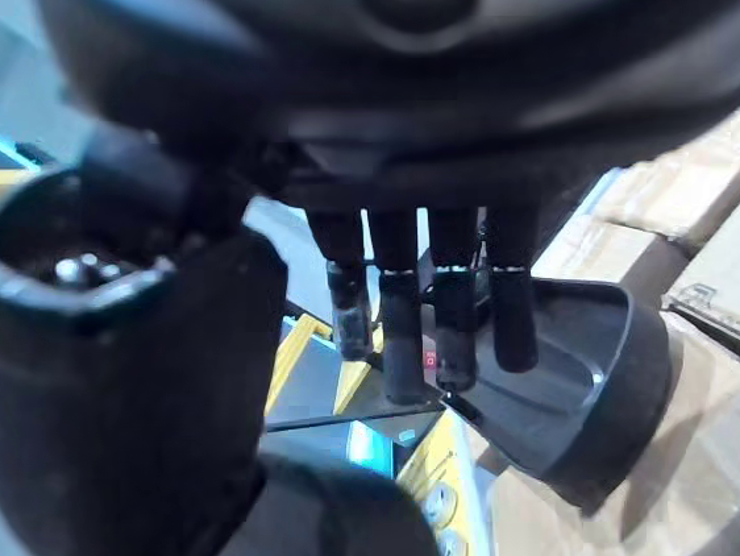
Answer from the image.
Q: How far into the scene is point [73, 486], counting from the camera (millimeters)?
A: About 55 mm from the camera.
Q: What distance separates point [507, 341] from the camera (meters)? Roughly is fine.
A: 0.13 m from the camera.
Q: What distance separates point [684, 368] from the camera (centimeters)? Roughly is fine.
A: The depth is 21 cm.
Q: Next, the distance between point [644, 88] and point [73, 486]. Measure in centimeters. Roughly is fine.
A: I'd say 9 cm.
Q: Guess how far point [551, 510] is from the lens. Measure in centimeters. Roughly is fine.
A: Roughly 24 cm.
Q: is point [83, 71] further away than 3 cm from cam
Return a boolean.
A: True
